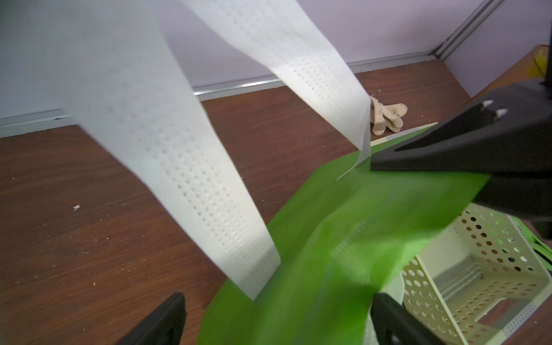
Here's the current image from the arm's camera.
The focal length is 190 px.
- the white dotted strap handle at [179, 166] in-plane end effector correction (cm; use signs: + is right and down): -3, -7
- distance from camera to the white dotted strap handle at [179, 166] (cm): 6
